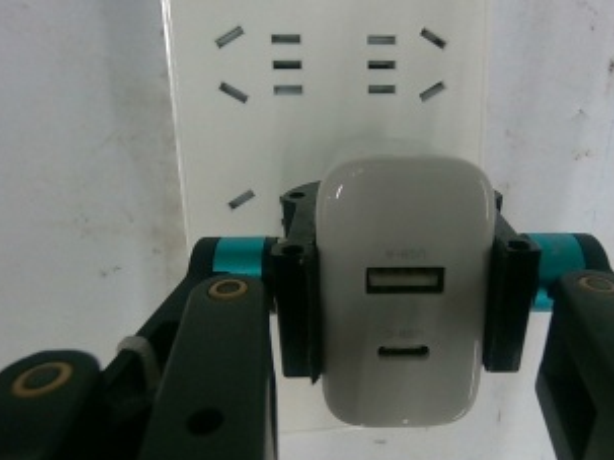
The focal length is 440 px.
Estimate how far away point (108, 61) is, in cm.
13.6
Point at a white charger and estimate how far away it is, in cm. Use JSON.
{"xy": [404, 207], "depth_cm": 8.0}
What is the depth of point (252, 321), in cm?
6.5
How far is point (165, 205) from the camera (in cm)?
14.8
